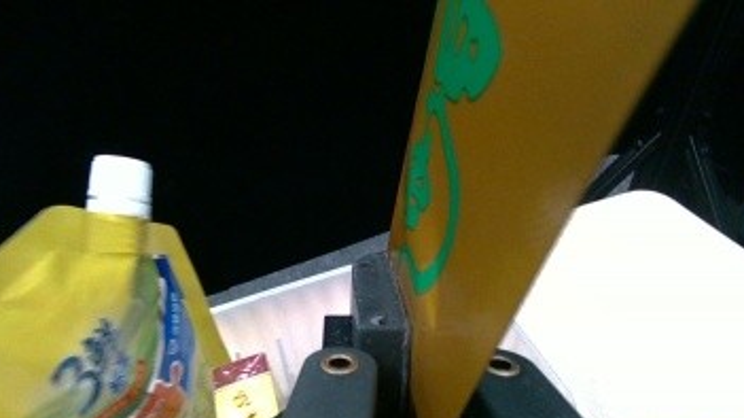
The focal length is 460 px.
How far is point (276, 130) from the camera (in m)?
0.862
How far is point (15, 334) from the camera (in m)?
0.134
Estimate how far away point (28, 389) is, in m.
0.138
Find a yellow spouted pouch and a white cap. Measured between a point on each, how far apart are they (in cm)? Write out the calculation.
Yellow spouted pouch: at (62, 355), depth ~ 14.7 cm
White cap: at (121, 175), depth ~ 17.0 cm
Gap in the image plane ~ 6.2 cm
Depth gap = 17.0 - 14.7 = 2.3 cm
Distance = sqrt(gap in the image plane**2 + depth gap**2) = sqrt(6.2**2 + 2.3**2) = 6.6 cm
